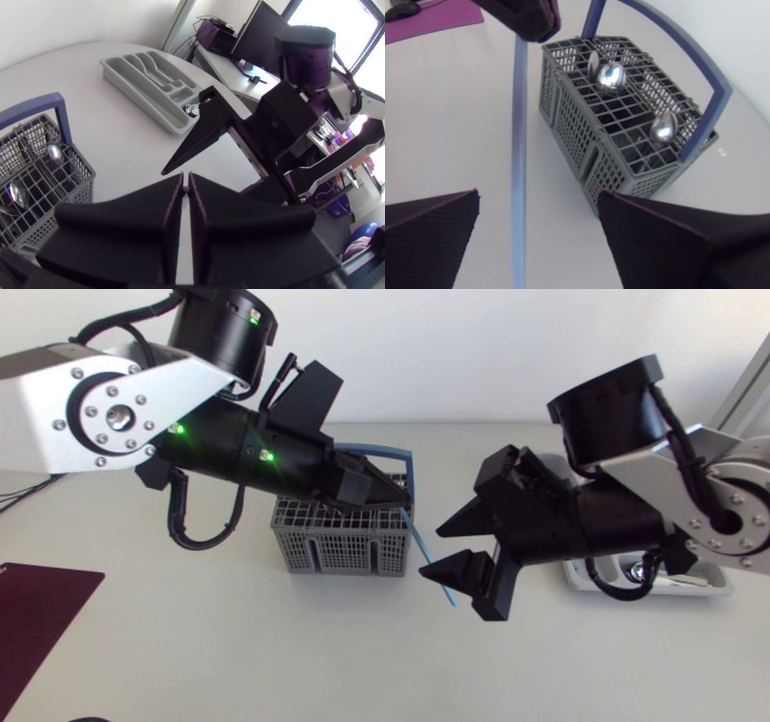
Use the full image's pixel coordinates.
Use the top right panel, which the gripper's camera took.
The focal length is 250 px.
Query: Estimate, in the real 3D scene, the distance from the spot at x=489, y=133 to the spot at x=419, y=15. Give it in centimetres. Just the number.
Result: 51.4
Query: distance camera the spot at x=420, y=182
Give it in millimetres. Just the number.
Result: 289
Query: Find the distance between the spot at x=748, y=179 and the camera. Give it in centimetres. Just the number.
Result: 40.4
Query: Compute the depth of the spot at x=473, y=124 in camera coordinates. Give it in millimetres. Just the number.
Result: 363
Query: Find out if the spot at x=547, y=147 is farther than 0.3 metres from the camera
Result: Yes
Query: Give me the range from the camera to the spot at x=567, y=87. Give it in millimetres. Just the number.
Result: 282
